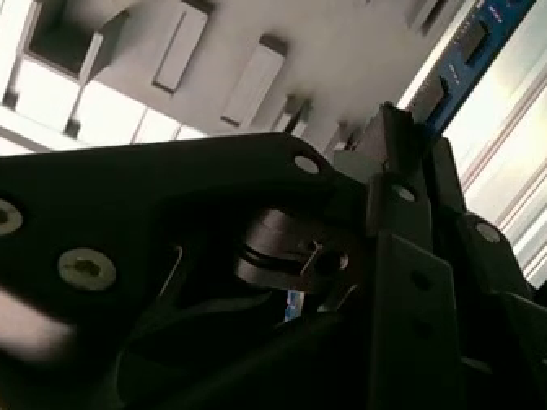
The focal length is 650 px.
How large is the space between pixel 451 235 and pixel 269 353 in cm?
6.1

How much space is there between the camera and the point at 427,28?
34.1 cm

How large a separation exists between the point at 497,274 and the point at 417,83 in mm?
277

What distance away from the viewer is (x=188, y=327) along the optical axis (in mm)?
101

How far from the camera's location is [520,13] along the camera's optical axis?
14.5 cm

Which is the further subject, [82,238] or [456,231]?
[456,231]

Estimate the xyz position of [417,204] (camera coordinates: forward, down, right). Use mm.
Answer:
(122, 0, 28)

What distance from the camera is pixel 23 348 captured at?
0.245 ft

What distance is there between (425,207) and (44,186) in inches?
2.72

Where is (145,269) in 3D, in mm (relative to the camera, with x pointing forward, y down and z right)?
(81, 8, -15)

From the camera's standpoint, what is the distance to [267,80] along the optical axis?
37.6 centimetres

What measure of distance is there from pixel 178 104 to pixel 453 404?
13.64 inches

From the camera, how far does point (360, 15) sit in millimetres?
360

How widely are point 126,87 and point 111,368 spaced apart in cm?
34.3

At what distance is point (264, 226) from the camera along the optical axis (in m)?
0.11

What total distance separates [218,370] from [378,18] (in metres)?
0.32

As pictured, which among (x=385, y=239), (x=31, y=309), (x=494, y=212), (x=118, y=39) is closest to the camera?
(x=31, y=309)

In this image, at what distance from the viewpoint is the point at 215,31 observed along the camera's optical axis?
0.38m

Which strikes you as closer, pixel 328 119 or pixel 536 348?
pixel 536 348

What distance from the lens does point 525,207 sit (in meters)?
0.42

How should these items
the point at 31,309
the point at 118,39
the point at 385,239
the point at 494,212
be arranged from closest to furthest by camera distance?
1. the point at 31,309
2. the point at 385,239
3. the point at 118,39
4. the point at 494,212

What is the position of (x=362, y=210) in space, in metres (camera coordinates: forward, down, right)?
(0.121, 0.001, 0.017)

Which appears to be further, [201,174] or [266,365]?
[201,174]
